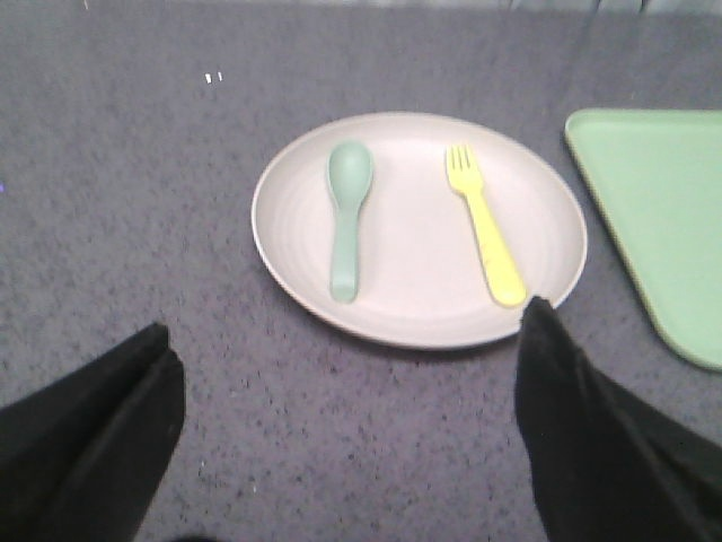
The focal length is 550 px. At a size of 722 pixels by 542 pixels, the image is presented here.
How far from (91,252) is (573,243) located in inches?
12.70

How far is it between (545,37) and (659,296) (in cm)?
36.3

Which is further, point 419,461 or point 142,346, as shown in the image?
point 419,461

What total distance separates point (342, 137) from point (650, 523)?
0.393m

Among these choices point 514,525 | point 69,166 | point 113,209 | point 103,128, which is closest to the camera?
point 514,525

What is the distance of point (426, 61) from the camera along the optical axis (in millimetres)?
569

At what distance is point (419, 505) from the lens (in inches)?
10.74

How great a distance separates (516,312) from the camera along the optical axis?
34.5 cm

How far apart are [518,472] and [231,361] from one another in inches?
6.60

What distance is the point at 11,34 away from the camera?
575 millimetres

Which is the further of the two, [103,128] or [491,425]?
[103,128]

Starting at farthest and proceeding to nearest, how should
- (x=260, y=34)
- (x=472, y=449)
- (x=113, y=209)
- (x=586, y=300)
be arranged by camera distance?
1. (x=260, y=34)
2. (x=113, y=209)
3. (x=586, y=300)
4. (x=472, y=449)

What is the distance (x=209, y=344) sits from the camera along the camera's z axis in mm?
330

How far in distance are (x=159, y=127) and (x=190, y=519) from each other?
325 millimetres

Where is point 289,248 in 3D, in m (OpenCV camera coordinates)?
(-0.049, 0.002, 0.375)

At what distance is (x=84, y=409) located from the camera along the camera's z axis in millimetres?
75

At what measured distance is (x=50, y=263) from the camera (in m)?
0.367

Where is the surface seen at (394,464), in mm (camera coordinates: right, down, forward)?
(17, 112, 286)

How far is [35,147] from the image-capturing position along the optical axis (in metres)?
0.448

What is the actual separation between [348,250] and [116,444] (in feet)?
0.962

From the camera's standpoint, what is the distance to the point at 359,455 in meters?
0.288

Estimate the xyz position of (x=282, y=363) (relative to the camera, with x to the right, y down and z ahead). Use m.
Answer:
(-0.046, 0.069, 0.324)

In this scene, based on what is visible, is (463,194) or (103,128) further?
(103,128)
